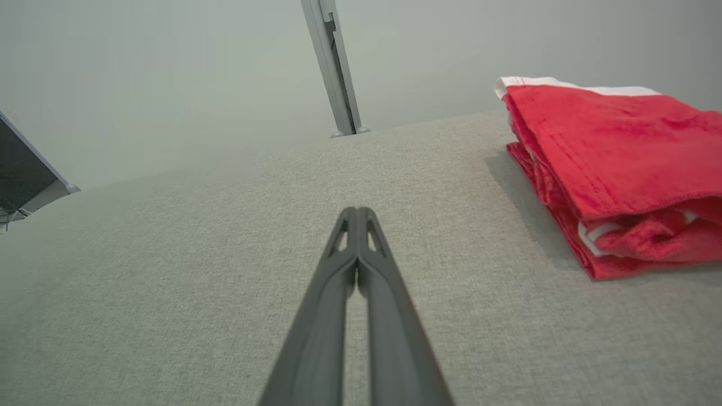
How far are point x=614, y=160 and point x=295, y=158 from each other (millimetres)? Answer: 336 mm.
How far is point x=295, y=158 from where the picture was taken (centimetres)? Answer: 39.0 cm.
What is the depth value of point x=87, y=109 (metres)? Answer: 0.730 m.
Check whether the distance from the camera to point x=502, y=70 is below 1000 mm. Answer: Yes.
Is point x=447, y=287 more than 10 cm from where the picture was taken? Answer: Yes.
